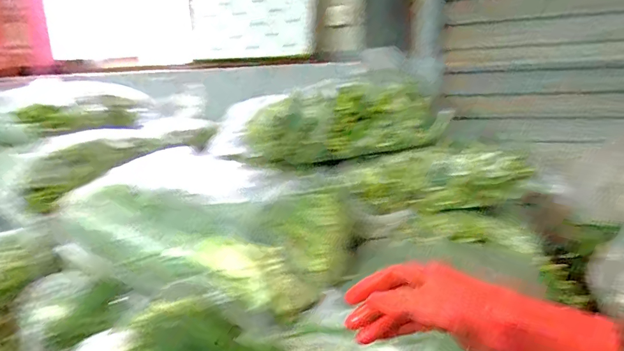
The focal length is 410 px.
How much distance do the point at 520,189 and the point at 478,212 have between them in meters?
0.123

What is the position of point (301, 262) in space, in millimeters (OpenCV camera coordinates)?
(-20, 168, 783)

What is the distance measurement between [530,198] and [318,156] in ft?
1.845

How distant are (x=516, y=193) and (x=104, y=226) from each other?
3.240 ft

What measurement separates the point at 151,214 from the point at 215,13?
1.320 meters

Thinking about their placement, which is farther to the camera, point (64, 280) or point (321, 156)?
point (321, 156)

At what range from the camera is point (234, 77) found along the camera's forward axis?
5.643ft

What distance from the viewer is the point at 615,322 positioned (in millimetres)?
329

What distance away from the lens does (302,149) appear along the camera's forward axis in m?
1.139

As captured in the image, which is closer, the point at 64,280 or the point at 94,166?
the point at 64,280

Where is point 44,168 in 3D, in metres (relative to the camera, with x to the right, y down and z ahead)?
(-0.718, -0.018, 1.092)

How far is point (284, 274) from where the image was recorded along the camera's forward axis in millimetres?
753

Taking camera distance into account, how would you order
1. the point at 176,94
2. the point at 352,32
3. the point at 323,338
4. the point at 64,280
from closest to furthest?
the point at 323,338
the point at 64,280
the point at 352,32
the point at 176,94

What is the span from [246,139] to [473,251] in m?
0.686

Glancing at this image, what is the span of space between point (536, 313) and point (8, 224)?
1167mm

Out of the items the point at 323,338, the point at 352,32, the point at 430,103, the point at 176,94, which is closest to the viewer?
the point at 323,338

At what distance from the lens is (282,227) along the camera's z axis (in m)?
0.816

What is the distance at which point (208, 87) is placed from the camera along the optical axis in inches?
70.92

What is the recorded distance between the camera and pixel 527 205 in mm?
1045

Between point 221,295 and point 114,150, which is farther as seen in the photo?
point 114,150

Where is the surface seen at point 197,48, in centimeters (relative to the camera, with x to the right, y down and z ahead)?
(-56.0, -62.2, 198.4)

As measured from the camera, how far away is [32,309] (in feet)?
2.896

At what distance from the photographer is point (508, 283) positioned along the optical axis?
97.5 cm
